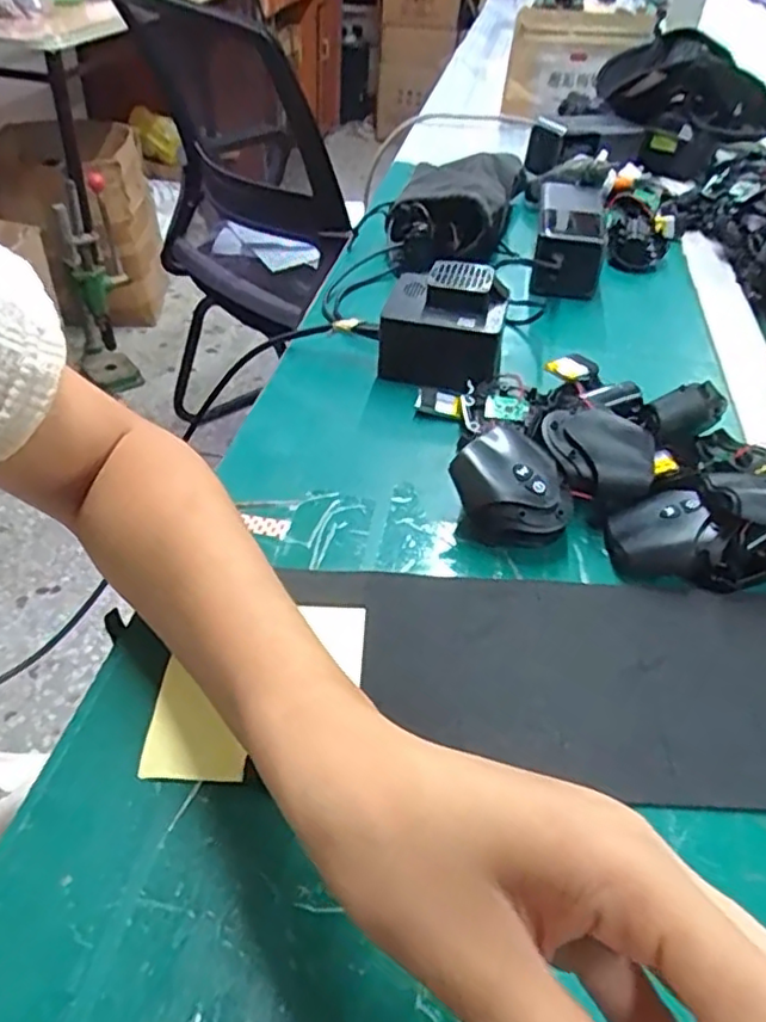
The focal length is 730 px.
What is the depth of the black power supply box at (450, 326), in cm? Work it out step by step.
Edges: (443, 260), (443, 391)
Physical size ~ 8.8 cm
Size in pixels = 391 - 260 = 131 px
Distance from the camera = focal length * physical size / size in pixels = 730 * 8.8 / 131 = 49.0 cm
